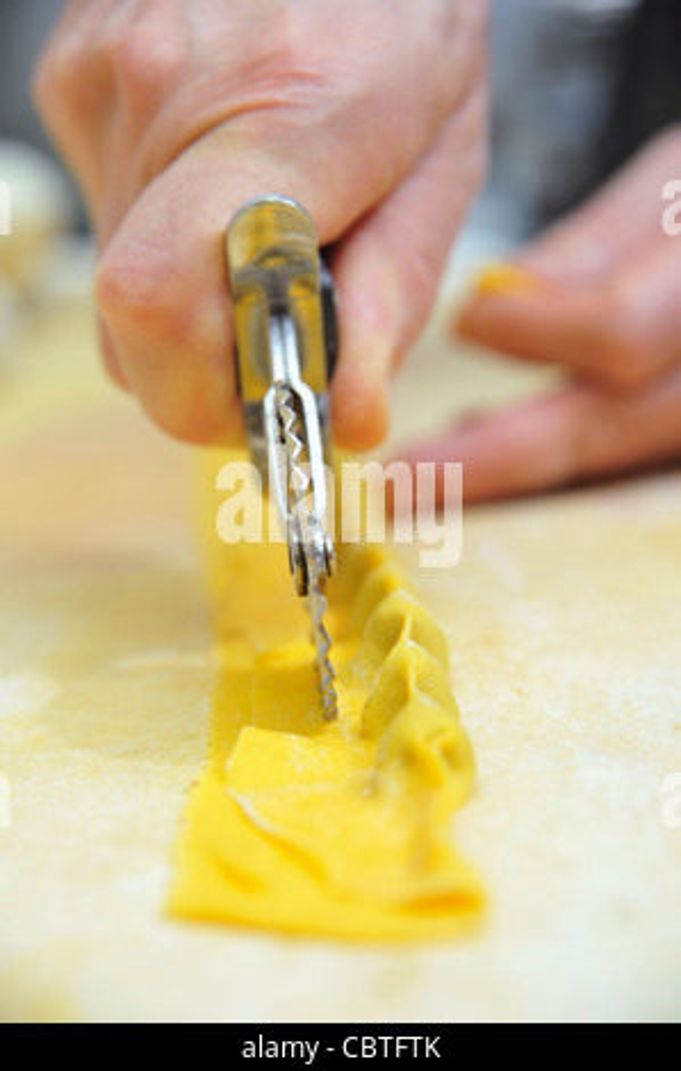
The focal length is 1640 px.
Prompt: the yellow pasta dough located at (324,778), width
Don't use digits.
Response: Five centimetres

Prompt: Estimate the camera's range to the yellow pasta dough located at (324,778). Don't use digits.
Response: Thirty centimetres

Prompt: Estimate the camera's range to the pastry wheel cutter located at (288,388). Don't use digits.
Response: Thirty-four centimetres

